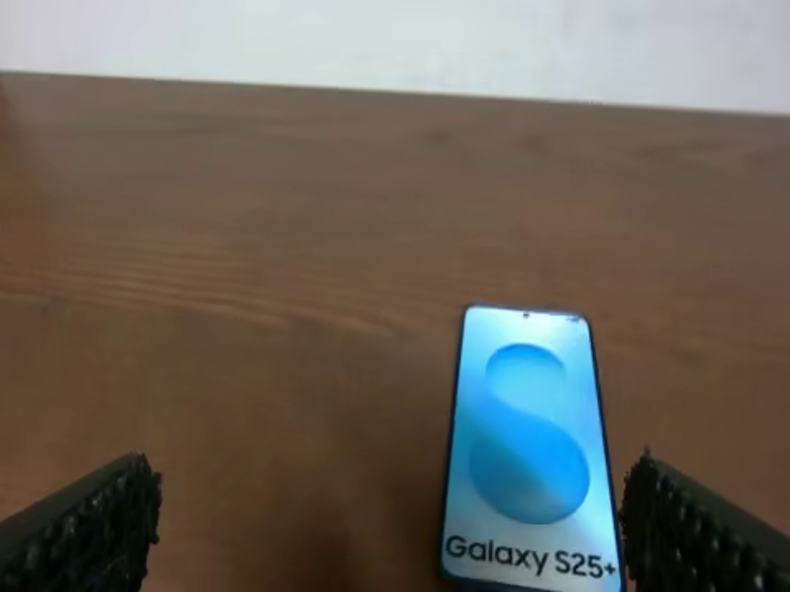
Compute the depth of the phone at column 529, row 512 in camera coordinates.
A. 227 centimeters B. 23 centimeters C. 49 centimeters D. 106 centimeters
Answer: B. 23 centimeters
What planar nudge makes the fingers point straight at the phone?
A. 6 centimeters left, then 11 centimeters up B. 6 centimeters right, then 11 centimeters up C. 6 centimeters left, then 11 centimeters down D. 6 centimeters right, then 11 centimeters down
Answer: D. 6 centimeters right, then 11 centimeters down
